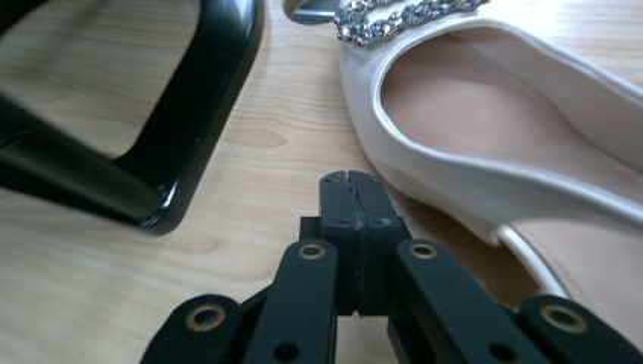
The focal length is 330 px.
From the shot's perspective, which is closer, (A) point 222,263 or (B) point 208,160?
(A) point 222,263

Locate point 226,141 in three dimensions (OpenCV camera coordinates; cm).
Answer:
(-5.0, -2.2, 17.6)

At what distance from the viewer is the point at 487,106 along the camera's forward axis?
0.495 ft

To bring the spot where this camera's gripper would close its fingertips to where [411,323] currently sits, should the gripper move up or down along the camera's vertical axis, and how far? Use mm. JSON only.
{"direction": "down", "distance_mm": 23}

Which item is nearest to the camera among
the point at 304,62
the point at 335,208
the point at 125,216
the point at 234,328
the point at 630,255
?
the point at 234,328

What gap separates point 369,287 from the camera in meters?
0.083

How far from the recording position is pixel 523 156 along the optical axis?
140mm

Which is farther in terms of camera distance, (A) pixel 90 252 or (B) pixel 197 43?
(B) pixel 197 43

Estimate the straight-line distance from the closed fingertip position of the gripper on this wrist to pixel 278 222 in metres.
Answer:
0.048

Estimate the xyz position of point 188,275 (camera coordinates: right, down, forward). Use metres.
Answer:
(-0.060, 0.042, 0.149)

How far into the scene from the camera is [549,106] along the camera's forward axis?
0.145 m

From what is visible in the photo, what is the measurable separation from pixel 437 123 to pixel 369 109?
0.057 m

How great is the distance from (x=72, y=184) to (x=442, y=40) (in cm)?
16.8

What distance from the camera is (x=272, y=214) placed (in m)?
0.153

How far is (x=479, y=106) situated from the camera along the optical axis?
0.497 feet

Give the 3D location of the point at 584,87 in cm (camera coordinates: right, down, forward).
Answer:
(11.0, -4.0, 13.5)

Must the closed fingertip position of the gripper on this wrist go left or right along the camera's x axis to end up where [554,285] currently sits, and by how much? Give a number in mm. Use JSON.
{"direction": "right", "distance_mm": 55}

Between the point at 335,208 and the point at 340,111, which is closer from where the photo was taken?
the point at 335,208

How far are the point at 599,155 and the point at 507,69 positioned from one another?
53mm

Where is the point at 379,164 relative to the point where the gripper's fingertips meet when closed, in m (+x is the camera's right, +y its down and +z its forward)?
(0.013, -0.015, 0.010)

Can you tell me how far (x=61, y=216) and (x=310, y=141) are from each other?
0.142 metres

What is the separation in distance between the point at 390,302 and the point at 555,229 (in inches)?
2.71

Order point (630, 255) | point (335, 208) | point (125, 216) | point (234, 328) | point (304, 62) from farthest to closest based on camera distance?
point (304, 62)
point (125, 216)
point (630, 255)
point (335, 208)
point (234, 328)

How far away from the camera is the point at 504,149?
0.143 meters

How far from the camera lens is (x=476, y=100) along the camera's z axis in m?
0.153

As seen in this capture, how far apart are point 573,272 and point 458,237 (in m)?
0.039

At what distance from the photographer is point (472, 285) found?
0.204 ft
